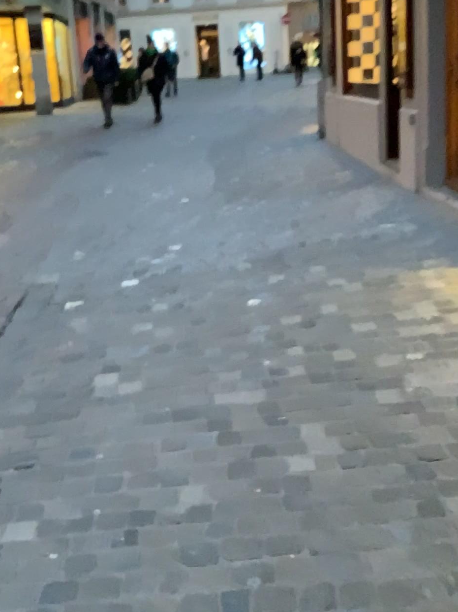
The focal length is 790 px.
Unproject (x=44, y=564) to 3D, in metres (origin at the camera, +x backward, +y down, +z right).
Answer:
(-2.14, 0.68, -0.48)

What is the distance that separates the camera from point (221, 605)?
1.94m

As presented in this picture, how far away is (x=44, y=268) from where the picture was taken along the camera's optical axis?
4.82 m

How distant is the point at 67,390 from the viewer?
318cm

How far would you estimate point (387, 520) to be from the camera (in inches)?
86.3

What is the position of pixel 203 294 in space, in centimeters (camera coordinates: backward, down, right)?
(-420, -6, -14)

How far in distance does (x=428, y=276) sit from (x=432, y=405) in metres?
1.50

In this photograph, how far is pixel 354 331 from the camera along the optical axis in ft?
11.6

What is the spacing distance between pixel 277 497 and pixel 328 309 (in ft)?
5.27

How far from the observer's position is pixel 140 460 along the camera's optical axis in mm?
2609

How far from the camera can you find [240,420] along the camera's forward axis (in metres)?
2.82

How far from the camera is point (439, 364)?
3118 mm

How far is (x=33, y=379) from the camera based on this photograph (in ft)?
10.9

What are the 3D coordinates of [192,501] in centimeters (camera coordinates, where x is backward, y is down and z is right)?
(-236, 57, -11)
